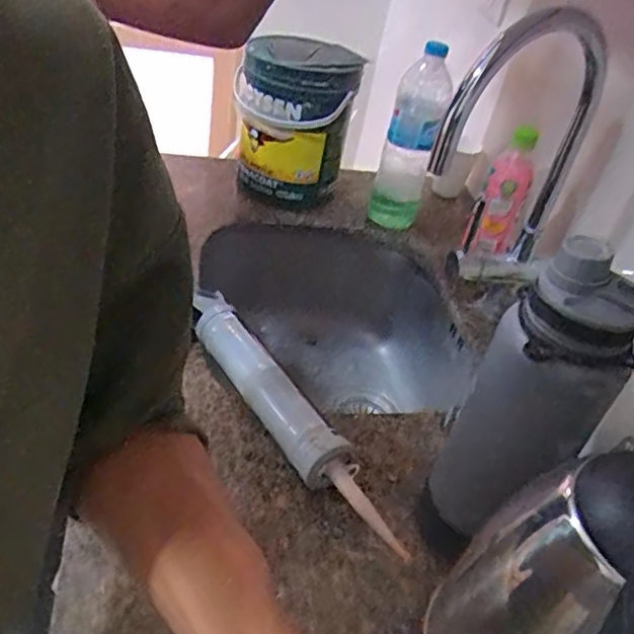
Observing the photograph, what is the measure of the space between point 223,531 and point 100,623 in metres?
0.228

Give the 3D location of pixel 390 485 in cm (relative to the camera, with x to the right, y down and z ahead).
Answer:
(7.2, 16.5, 60.5)

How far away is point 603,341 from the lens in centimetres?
37.5

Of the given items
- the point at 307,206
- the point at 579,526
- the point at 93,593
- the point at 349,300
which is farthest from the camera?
the point at 349,300

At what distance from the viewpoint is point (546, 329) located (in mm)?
400

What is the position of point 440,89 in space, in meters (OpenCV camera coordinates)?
(0.180, -0.333, 0.907)

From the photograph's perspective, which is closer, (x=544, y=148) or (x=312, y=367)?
(x=544, y=148)

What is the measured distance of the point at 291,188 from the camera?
3.080 ft

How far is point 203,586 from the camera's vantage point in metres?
0.287

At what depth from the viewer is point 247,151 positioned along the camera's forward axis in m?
0.953

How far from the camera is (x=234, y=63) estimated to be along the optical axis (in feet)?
3.005

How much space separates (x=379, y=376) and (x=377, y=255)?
0.203 m

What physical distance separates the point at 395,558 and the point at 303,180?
0.613 m

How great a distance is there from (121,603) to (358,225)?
717 millimetres

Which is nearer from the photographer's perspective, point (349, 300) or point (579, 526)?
point (579, 526)

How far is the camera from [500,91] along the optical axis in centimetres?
104.6

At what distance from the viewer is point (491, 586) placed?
436 mm

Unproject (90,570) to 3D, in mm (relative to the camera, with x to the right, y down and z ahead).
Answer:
(-176, 198, 482)

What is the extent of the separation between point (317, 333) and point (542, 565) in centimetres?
70.5

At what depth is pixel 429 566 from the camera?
0.526 m

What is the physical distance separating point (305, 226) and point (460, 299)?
0.894 ft

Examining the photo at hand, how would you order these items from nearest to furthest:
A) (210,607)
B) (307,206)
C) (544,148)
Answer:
(210,607)
(544,148)
(307,206)

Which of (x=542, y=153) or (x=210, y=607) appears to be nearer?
(x=210, y=607)
